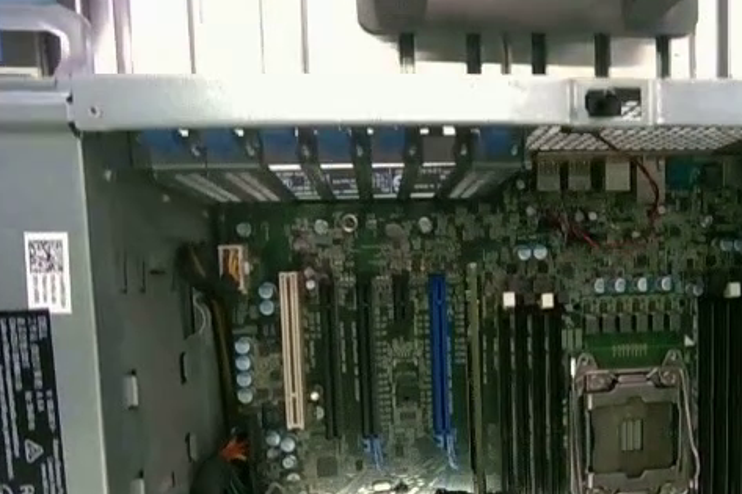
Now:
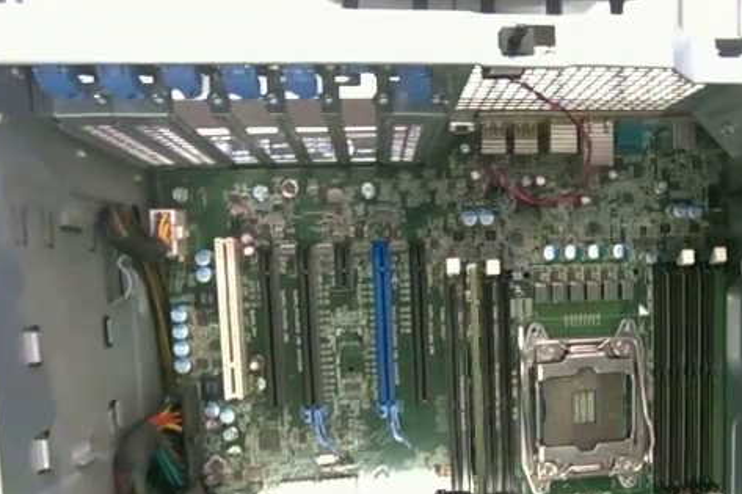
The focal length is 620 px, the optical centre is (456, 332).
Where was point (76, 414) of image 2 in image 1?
[162, 451]
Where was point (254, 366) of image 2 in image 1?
[314, 396]
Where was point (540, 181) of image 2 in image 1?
[592, 216]
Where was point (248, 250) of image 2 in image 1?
[310, 283]
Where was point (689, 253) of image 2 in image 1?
[735, 286]
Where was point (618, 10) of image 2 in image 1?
[663, 48]
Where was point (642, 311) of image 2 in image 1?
[688, 341]
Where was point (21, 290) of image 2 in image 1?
[123, 337]
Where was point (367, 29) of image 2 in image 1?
[460, 92]
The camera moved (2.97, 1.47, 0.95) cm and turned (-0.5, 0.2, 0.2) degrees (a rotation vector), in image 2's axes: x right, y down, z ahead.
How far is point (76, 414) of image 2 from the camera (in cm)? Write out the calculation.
Same point in image 1: (162, 451)
Lens distortion: small
Without the rotation = (162, 451) rotated by (0.5, -0.2, -0.2) degrees = (160, 447)
Shift in x = 160 - 76 = 84 px
Pixels from centre = 160 - 456 = -296 px
Depth = (focal length * move right - pixels from centre * move ahead) / shift = (620 * 2.97 - (-296) * 0.95) / 84 = (1841.4 - (-281.2)) / 84 = 2122.6 / 84 = 25.3 cm
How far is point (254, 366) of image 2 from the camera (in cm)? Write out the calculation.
Same point in image 1: (314, 396)
Lens distortion: small
Without the rotation = (314, 396) rotated by (0.5, -0.2, -0.2) degrees = (312, 391)
Shift in x = 312 - 254 = 58 px
Pixels from centre = 312 - 456 = -144 px
Depth = (focal length * move right - pixels from centre * move ahead) / shift = (620 * 2.97 - (-144) * 0.95) / 58 = (1841.4 - (-136.8)) / 58 = 1978.2 / 58 = 34.1 cm
